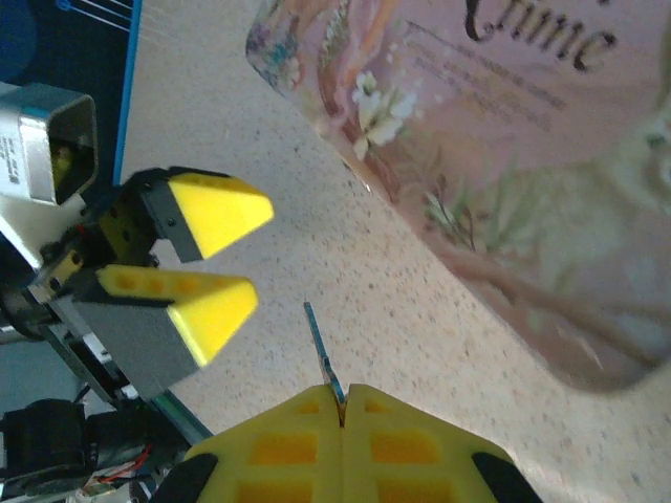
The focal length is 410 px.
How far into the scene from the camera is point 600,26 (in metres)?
0.109

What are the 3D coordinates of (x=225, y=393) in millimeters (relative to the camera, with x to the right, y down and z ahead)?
(-106, 132, 392)

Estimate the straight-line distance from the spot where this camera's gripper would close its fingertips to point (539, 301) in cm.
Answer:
6.4

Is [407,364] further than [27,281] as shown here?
Yes

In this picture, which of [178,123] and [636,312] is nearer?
[636,312]

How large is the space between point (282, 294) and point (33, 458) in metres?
0.302

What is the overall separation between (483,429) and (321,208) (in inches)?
7.22

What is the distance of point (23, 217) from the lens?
7.38 inches

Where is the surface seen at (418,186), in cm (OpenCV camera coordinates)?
(2.9, -2.5, 14.7)

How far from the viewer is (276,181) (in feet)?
1.163

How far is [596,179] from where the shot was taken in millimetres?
107

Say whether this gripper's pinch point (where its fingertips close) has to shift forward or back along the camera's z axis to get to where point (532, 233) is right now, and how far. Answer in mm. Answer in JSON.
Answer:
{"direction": "forward", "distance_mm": 25}

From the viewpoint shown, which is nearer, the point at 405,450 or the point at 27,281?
the point at 405,450

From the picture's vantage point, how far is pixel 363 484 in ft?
0.185

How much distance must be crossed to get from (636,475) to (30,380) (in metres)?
0.831

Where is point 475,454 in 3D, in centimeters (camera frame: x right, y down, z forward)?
(2.1, 3.1, 6.3)

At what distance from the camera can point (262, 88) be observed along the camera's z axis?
380 millimetres

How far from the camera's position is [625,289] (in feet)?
0.332

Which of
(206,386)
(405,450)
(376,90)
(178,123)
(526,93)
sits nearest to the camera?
(405,450)

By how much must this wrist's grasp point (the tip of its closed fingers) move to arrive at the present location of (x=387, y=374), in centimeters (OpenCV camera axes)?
(3.0, 4.0, 16.5)

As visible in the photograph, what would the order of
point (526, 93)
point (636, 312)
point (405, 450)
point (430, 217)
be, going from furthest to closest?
point (430, 217)
point (526, 93)
point (636, 312)
point (405, 450)

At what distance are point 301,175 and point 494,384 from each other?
209 mm

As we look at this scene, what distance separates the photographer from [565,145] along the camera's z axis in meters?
0.114

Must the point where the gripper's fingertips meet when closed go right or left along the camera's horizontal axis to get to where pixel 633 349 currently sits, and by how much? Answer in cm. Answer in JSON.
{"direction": "right", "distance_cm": 7.1}

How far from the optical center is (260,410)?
352mm

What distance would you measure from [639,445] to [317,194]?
0.786 ft

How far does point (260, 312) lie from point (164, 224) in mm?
130
